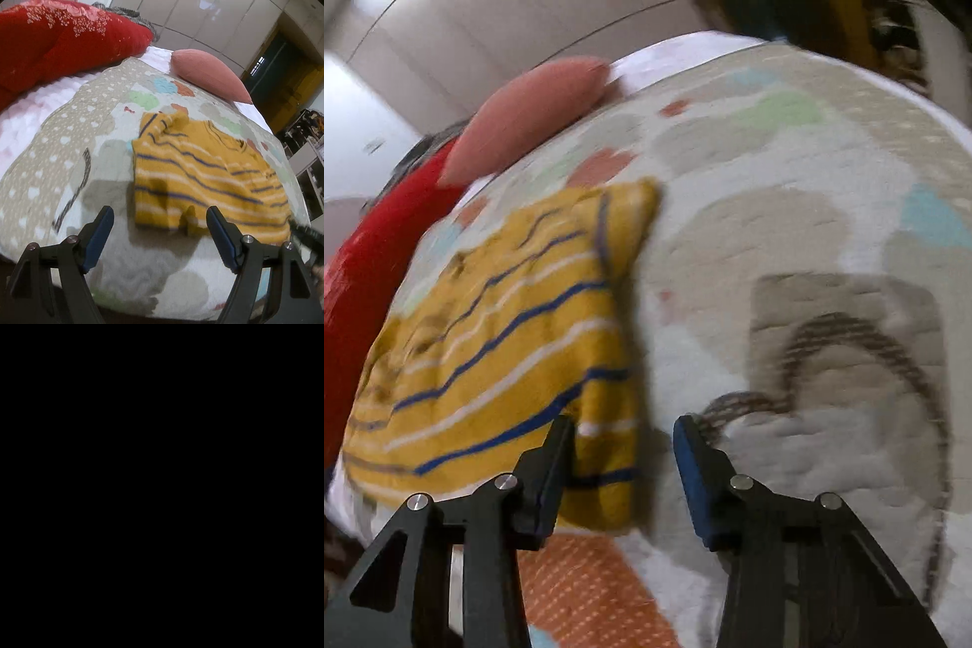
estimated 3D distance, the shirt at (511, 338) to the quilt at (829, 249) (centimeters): 15
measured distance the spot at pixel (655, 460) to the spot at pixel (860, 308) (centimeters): 10
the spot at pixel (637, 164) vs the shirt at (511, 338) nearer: shirt at (511, 338)
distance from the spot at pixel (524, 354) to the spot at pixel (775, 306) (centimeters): 11
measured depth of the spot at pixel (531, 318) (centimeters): 13
